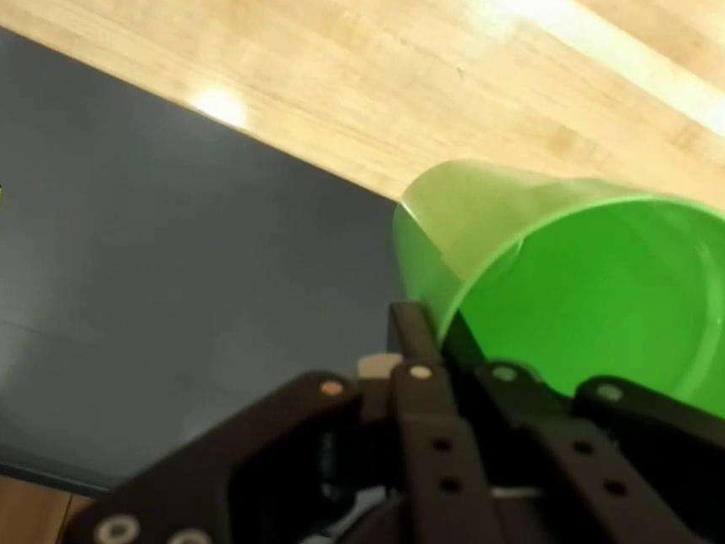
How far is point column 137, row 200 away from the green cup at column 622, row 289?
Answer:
Estimated: 1566 millimeters.
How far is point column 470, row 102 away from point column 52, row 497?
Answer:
Estimated: 2366 millimeters.
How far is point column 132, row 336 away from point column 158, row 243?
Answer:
Estimated: 376 millimeters.
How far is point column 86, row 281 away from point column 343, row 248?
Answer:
Estimated: 750 millimeters.
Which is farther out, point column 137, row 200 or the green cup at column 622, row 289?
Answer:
Point column 137, row 200, by depth.
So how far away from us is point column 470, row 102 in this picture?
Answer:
515 millimeters, roughly.
